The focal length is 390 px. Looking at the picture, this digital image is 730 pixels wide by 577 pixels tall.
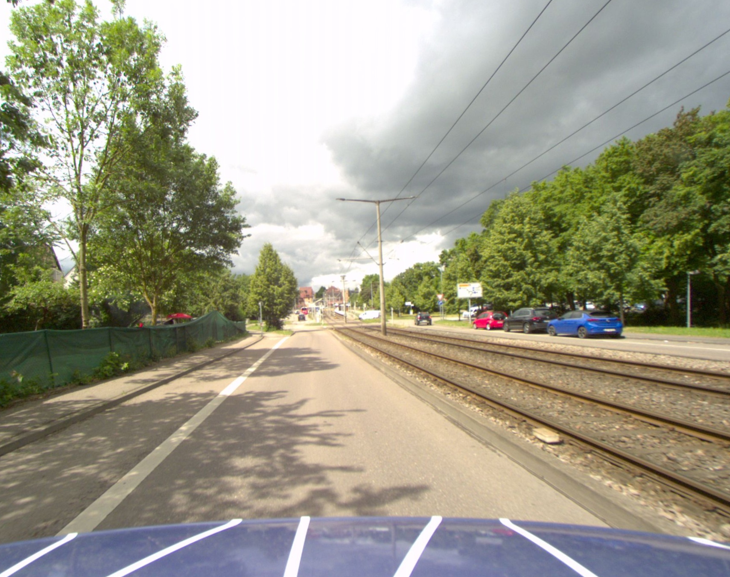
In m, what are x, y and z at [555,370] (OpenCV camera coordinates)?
(5.08, 2.28, 11.44)

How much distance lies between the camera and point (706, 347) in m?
16.8

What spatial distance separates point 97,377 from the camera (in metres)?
9.21

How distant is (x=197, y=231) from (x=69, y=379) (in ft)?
25.3

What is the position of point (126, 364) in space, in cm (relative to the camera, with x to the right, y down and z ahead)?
(-712, 225, 1046)

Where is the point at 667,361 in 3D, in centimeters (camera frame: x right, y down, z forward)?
(783, 200, 1152)

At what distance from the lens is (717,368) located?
33.8ft

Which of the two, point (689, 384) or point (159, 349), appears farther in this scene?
point (159, 349)

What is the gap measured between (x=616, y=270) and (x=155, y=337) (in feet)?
79.6

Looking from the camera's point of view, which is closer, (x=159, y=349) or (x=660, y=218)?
(x=159, y=349)

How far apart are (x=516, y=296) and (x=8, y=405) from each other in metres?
32.8

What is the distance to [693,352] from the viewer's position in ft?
48.3

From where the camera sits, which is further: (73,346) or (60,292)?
(60,292)

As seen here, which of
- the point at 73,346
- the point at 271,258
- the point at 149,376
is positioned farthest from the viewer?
the point at 271,258

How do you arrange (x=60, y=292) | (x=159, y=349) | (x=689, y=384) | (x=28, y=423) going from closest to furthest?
(x=28, y=423)
(x=689, y=384)
(x=159, y=349)
(x=60, y=292)

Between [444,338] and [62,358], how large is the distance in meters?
20.4

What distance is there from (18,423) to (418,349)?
15.6 m

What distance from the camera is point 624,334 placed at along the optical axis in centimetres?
2048

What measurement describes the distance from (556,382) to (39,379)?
37.7 feet

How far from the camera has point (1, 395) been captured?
19.9 ft

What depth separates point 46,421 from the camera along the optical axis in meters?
5.61

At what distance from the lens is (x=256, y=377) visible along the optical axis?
10.8 metres

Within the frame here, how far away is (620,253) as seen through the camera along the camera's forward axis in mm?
24284
